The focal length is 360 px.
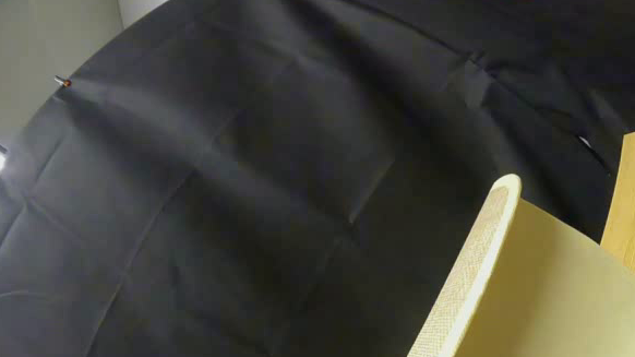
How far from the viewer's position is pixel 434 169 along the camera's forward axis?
2.869ft

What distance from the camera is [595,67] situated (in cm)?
66.6

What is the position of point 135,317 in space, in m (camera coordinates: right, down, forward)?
(-0.435, 0.321, 0.692)

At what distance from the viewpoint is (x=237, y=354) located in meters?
0.677

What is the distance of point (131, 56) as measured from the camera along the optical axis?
3.174 feet

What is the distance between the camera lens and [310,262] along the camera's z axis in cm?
77.0

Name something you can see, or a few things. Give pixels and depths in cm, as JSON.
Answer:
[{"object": "black cloth wall", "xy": [203, 226], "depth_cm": 78.5}]

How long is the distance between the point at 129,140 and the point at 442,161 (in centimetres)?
81.7

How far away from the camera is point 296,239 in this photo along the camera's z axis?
788mm

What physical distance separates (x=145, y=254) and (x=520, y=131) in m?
0.994

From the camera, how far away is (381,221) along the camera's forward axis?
0.814 metres

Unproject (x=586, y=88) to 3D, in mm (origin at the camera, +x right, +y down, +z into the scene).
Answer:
(682, -341, 750)

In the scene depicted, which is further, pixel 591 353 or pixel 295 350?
pixel 295 350

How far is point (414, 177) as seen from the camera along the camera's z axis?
0.859 metres

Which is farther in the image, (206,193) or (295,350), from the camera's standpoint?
(206,193)

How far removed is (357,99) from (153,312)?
76.2 cm

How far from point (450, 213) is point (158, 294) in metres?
0.725

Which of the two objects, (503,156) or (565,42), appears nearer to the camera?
(565,42)
